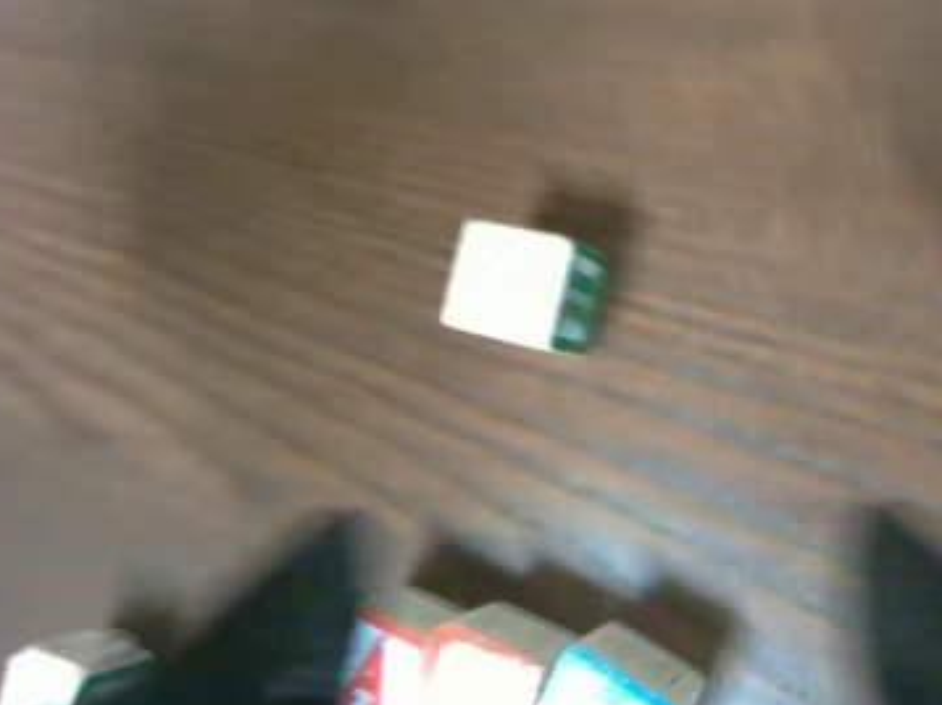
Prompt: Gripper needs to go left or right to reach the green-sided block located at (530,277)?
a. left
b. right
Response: a

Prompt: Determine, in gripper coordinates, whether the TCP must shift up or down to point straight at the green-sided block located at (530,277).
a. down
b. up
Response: a

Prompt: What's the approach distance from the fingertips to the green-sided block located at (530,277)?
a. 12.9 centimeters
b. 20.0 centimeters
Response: a

